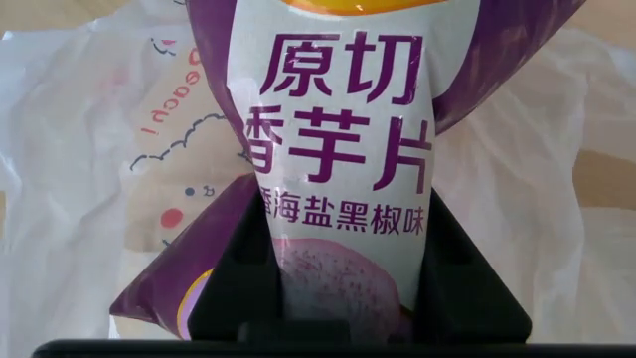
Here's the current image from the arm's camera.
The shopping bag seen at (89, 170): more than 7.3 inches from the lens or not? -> Yes
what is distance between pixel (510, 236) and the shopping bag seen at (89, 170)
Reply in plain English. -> Roughly 13.7 inches in a straight line.
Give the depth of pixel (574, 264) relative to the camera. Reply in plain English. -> I'd estimate 7.2 inches.
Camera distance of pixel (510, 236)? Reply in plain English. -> Pixel (510, 236) sits about 8.2 inches away.
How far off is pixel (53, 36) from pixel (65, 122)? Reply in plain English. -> I'd say 6.1 inches.
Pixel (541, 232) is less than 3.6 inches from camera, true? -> No
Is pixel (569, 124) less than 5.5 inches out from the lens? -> No
